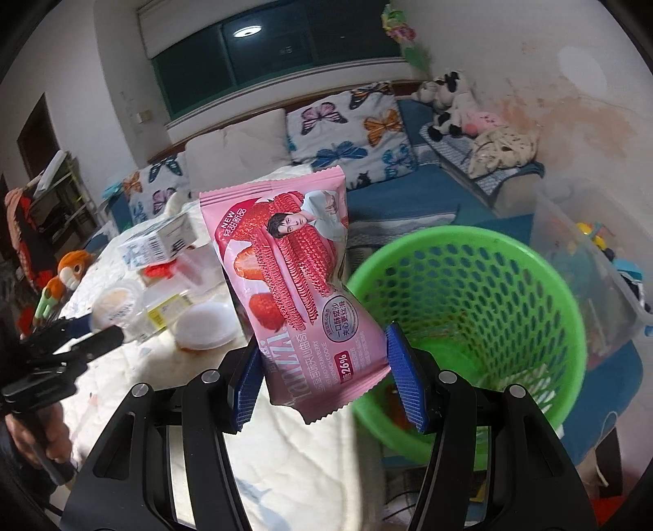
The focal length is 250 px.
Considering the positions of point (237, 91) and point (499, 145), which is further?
point (237, 91)

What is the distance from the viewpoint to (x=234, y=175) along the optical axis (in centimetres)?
110.2

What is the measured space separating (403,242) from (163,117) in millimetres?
2317

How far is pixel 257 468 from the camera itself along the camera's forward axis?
0.464 ft

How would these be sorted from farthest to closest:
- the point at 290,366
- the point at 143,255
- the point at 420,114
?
the point at 420,114 → the point at 143,255 → the point at 290,366

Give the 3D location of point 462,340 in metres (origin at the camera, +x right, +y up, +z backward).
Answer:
(0.238, -0.137, -0.386)

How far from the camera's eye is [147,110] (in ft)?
4.336

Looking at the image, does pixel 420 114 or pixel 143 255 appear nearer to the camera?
pixel 143 255

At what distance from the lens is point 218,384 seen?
70 mm

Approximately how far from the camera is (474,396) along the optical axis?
61mm

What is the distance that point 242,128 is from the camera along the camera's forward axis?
41.18 inches

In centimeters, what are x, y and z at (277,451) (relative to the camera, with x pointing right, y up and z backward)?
(-3.9, -14.5, -15.1)

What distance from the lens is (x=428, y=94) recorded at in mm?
984

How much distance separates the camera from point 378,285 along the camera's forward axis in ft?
0.918

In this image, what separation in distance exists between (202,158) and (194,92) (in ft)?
3.684

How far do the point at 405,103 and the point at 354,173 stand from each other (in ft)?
1.625

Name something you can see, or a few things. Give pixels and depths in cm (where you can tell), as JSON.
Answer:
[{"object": "clear storage bin", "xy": [592, 265]}, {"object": "pink strawberry cookie wrapper", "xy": [300, 286], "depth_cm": 10.1}, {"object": "green mesh basket", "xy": [469, 326]}, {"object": "round white lid", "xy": [204, 326], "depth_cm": 23.9}]
